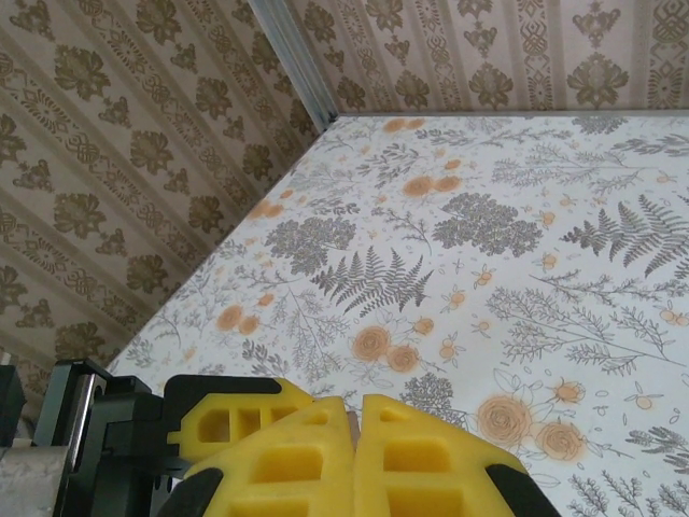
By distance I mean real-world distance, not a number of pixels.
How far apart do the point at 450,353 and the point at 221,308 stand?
0.326 metres

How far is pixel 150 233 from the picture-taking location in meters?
0.679

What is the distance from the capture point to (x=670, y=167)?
0.419m

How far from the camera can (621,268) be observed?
0.371 m

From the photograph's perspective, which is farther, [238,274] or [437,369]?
[238,274]

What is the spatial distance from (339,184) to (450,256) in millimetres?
252

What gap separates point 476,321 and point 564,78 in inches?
14.36

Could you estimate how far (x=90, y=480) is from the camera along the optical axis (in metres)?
0.120

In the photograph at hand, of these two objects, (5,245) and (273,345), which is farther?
(5,245)

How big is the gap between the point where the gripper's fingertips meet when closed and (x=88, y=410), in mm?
97

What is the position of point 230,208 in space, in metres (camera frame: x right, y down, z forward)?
(-0.215, -0.092, 0.776)

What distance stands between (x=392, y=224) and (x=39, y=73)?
0.493 meters

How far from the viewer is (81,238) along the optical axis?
60.8cm

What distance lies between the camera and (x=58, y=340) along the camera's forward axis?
61.6 cm

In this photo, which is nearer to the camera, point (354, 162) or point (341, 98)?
point (354, 162)

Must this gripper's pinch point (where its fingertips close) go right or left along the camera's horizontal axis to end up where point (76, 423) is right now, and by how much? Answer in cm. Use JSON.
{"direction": "left", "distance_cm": 8.7}

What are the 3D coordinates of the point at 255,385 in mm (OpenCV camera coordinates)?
(-32, 45, 148)

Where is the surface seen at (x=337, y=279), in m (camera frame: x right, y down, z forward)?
(-0.012, 0.026, 0.516)

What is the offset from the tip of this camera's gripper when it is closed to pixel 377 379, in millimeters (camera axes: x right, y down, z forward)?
(27, 80, 309)

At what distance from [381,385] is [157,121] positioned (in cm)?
53.2

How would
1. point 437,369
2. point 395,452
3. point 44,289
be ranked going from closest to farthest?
point 395,452 < point 437,369 < point 44,289

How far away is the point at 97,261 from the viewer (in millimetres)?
632

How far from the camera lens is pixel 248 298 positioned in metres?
0.563

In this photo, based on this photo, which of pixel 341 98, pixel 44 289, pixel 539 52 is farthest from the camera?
pixel 341 98

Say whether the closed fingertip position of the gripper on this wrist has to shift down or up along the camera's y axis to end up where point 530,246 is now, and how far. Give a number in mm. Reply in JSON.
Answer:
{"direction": "up", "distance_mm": 48}

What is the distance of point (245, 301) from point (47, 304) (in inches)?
11.67

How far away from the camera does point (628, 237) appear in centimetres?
38.8
